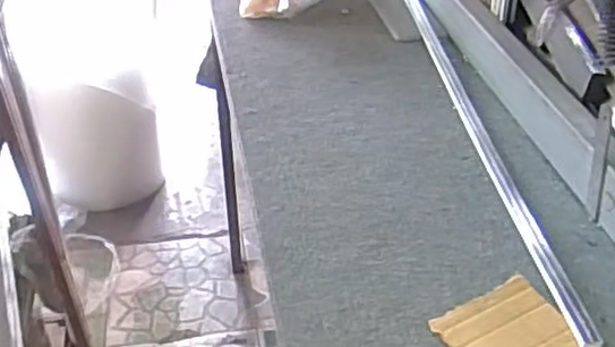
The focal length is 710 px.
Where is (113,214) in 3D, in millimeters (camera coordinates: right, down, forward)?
(-736, 157, 2725)

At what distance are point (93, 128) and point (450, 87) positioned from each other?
1.74m

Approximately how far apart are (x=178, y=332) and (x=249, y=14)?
1112 millimetres

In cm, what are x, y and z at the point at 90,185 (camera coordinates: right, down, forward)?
(-81.4, 4.4, 268.5)

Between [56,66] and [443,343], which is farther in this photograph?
[56,66]

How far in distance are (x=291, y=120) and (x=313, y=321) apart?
434 mm

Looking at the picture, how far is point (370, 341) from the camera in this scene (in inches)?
29.29

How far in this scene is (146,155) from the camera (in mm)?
2759

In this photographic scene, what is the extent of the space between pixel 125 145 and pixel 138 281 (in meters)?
0.59

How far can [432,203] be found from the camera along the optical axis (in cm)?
93.8

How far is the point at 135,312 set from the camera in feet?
7.29

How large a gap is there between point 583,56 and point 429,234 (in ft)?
1.21

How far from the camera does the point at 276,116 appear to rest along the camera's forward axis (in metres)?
1.14

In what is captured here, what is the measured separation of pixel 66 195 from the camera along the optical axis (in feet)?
8.71

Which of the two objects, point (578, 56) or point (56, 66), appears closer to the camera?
point (578, 56)

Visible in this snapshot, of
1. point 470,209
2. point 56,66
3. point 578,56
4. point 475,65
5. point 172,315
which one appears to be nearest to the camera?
point 470,209

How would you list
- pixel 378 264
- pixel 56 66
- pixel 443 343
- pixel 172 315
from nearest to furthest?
pixel 443 343 < pixel 378 264 < pixel 172 315 < pixel 56 66

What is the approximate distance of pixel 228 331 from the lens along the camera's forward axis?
2162mm

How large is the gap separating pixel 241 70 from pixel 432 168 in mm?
425

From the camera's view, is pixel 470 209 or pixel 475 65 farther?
pixel 475 65

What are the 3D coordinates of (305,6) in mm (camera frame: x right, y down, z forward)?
(-5, -338, 1435)

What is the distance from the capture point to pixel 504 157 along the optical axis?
1.02 m

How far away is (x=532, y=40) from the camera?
115.0cm
